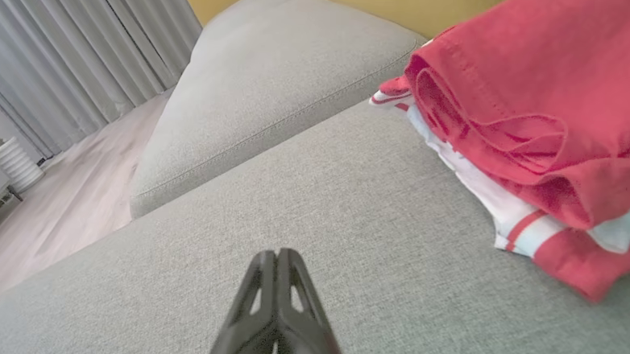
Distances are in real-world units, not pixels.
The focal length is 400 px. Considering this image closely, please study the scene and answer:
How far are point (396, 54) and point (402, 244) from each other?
46.1 centimetres

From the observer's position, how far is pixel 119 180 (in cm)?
194.7

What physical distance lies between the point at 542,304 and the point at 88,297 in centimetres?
31.4

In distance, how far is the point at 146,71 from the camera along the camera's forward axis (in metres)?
3.502

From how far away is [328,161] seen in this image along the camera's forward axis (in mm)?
318

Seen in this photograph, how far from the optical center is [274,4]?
166.5 centimetres

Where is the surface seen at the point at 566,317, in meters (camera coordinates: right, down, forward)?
(0.093, 0.052, 0.149)

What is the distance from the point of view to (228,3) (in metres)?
2.740

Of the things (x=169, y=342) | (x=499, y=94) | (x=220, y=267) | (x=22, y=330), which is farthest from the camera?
(x=22, y=330)

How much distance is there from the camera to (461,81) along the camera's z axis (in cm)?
19.2

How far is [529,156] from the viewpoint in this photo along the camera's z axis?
17.6 centimetres

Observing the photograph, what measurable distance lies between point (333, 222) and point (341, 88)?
38.7 centimetres

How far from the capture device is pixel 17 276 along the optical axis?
59.37 inches

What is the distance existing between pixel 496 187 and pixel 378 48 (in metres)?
0.480

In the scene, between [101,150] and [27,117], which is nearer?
[101,150]

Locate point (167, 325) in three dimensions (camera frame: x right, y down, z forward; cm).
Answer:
(-9.0, 9.0, 22.5)

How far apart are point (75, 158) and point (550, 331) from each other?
351.5 cm

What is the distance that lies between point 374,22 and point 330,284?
0.646m

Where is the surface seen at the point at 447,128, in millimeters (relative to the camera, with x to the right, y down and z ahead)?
(66, -24, 214)

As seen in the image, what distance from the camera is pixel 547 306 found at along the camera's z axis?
155 mm

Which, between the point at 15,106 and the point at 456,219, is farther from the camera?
the point at 15,106

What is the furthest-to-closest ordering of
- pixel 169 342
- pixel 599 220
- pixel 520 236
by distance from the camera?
pixel 169 342
pixel 520 236
pixel 599 220

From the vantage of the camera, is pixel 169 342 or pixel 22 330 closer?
pixel 169 342
